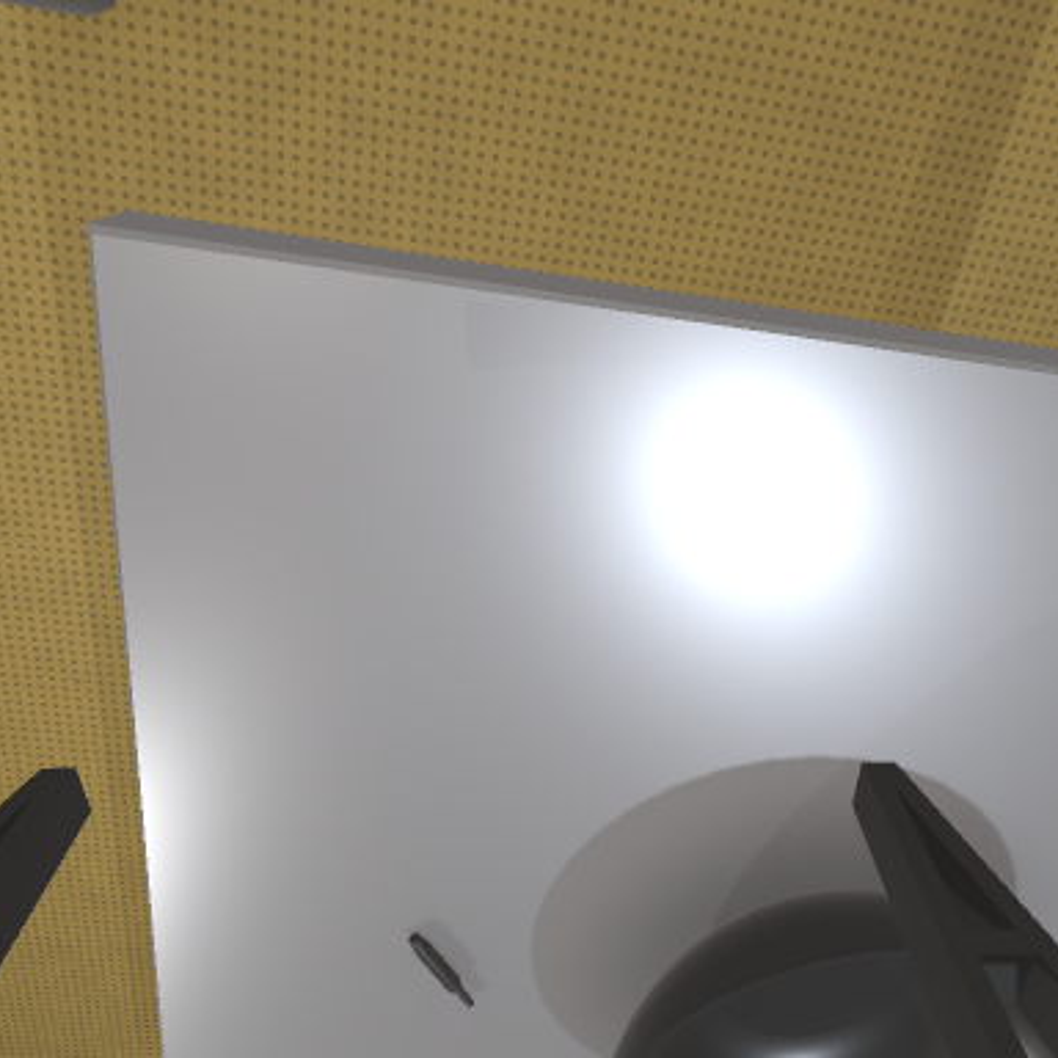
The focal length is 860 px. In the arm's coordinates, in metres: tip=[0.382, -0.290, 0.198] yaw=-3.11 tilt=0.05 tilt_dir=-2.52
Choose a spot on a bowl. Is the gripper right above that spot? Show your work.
Bowl: at (805, 1004)
Where the gripper would land: (494, 399)
Error right in the image: about 0.125 m
Error up in the image: about -0.268 m
Image right, in the arm's axes = (cos(yaw), sin(yaw)) = (cos(-3.11), sin(-3.11)) = (-1.000, -0.032)
Image up, in the arm's axes = (-sin(yaw), cos(yaw)) = (0.032, -1.000)
Move = error right * image right + error up * image up = 0.125 * (-1.000, -0.032) + (-0.268) * (0.032, -1.000) = (-0.134, 0.264) m
New position = tip + move = (0.382, -0.290) + (-0.134, 0.264) = (0.248, -0.026) m
Length of the move = sqrt((-0.134)^2 + 0.264^2) = 0.296 m
Lined up (within 0.02 m)? 0.296 >= 0.02, so no
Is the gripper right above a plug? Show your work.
Plug: at (439, 968)
Where the gripper would land: (494, 399)
Error right in the image: about -0.028 m
Error up in the image: about -0.231 m
Image right, in the arm's axes = (cos(yaw), sin(yaw)) = (cos(-3.11), sin(-3.11)) = (-1.000, -0.032)
Image up, in the arm's axes = (-sin(yaw), cos(yaw)) = (0.032, -1.000)
Move = error right * image right + error up * image up = -0.028 * (-1.000, -0.032) + (-0.231) * (0.032, -1.000) = (0.021, 0.232) m
New position = tip + move = (0.382, -0.290) + (0.021, 0.232) = (0.403, -0.058) m
Length of the move = sqrt(0.021^2 + 0.232^2) = 0.233 m
Lined up (within 0.02 m)? 0.233 >= 0.02, so no
